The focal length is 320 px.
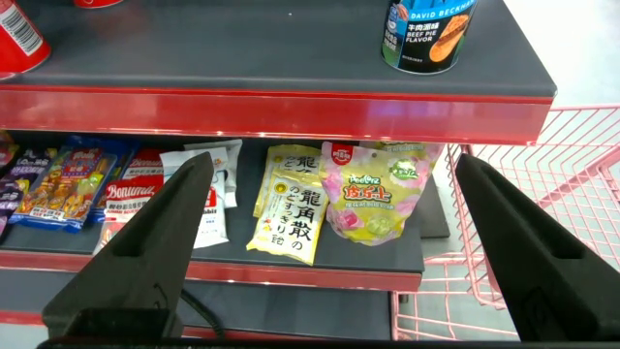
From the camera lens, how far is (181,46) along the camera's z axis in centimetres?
29.9

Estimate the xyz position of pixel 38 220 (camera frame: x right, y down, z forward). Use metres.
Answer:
(-0.559, 0.091, 0.644)

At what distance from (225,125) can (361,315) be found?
85.5 cm

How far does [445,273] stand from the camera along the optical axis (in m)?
1.091

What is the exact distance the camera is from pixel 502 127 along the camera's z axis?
0.889 feet

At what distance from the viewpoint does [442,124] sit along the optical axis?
26.8cm

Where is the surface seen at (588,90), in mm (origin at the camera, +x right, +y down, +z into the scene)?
(1388, -426, 1560)

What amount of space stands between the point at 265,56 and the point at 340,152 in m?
0.265

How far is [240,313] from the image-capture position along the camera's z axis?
3.177 feet

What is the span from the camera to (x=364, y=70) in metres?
0.265

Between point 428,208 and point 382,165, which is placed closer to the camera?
point 382,165

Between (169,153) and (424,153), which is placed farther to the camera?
(169,153)

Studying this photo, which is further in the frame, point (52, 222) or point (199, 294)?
point (199, 294)

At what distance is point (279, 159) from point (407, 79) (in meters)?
0.490

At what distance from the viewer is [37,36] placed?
28.4 cm

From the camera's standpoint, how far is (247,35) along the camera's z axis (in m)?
0.307

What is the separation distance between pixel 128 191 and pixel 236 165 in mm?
233
